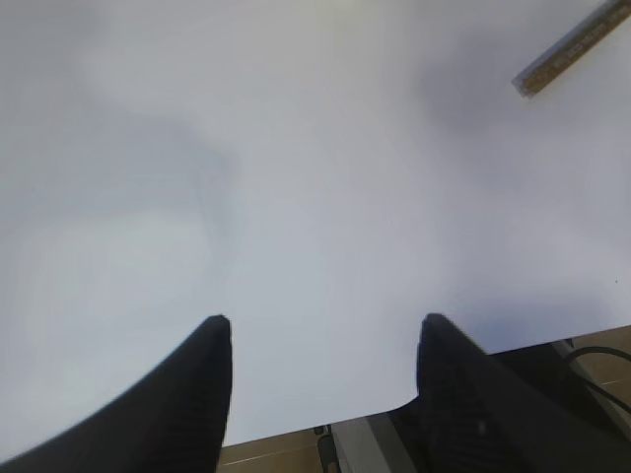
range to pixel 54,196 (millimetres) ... 317
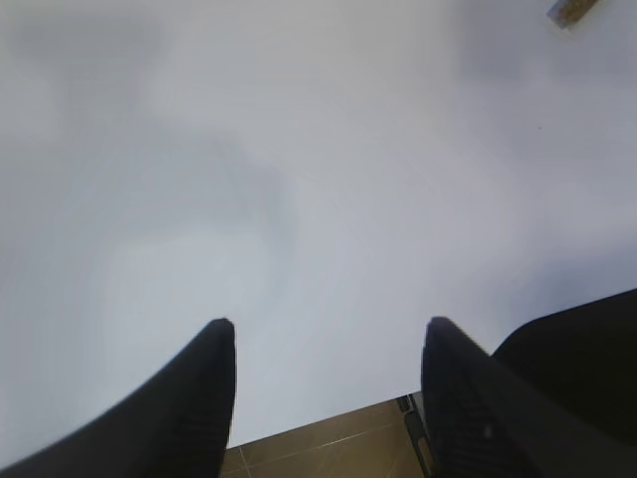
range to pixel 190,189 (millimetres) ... 337
